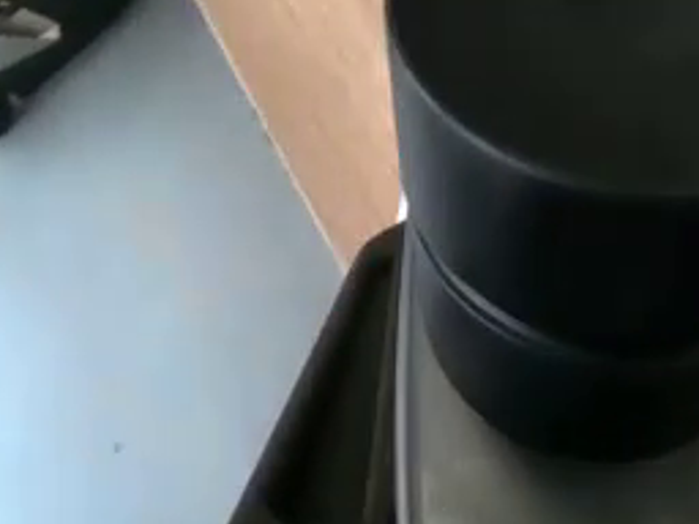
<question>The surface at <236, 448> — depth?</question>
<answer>About 1.32 meters</answer>
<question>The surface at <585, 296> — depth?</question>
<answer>About 0.06 meters</answer>
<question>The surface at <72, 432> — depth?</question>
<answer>About 1.41 meters</answer>
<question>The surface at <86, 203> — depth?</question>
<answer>About 1.56 meters</answer>
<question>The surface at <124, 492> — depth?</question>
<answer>About 1.35 meters</answer>
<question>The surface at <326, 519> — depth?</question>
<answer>About 0.09 meters</answer>
